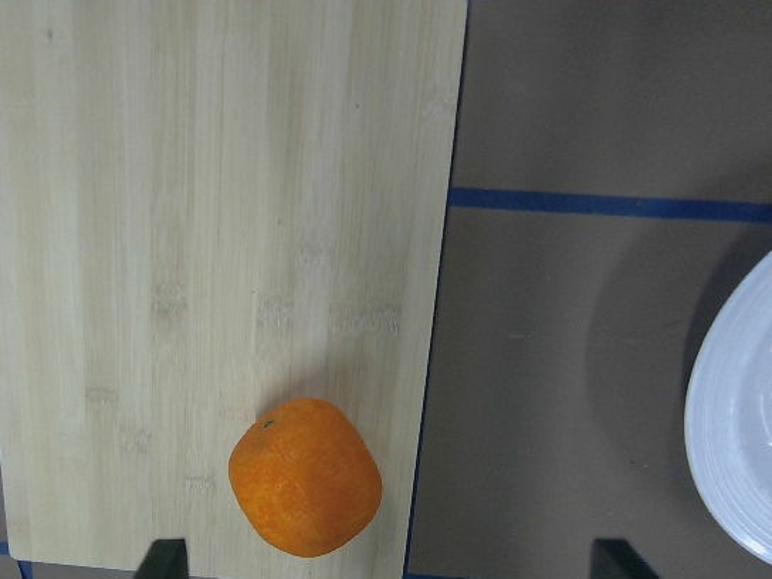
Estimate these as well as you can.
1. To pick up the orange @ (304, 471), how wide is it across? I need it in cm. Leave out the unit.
6.7
